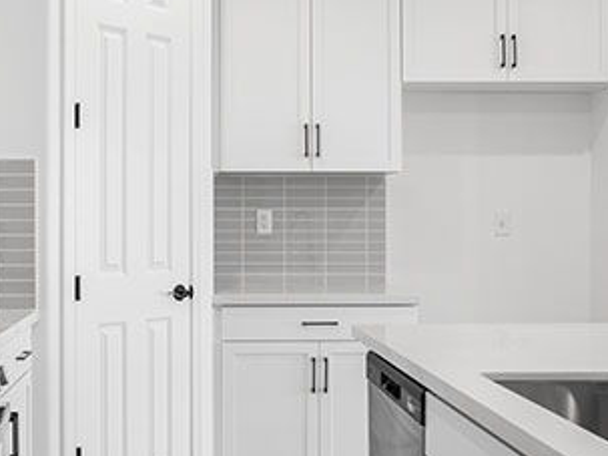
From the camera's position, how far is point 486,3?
14.9ft

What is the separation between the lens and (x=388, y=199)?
482 cm

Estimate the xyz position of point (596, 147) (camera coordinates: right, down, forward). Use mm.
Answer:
(1375, -384, 4919)

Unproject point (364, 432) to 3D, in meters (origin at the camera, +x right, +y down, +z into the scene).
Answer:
(0.24, 0.86, 4.25)

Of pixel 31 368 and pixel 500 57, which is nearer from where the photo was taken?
pixel 31 368

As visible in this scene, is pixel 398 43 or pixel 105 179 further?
pixel 398 43

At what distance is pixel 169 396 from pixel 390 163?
1.45 metres

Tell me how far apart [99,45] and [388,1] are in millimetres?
1516

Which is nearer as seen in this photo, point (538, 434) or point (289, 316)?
point (538, 434)

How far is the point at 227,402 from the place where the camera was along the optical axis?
13.7 ft

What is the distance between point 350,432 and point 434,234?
112cm

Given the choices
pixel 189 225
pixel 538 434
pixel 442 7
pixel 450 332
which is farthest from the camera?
pixel 442 7

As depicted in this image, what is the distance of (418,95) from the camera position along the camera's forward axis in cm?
486

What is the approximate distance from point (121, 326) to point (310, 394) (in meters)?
1.03

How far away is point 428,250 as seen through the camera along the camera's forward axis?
192 inches

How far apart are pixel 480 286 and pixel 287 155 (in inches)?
48.2

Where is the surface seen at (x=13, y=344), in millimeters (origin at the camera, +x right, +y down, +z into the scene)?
(-841, 337, 2801)

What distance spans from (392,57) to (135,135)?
1373 mm

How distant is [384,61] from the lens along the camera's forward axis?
444 cm

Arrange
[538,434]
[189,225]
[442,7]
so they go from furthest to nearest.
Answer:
[442,7], [189,225], [538,434]

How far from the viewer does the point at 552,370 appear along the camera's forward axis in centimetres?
205

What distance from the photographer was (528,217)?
16.2ft

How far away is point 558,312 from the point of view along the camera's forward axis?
4.96m
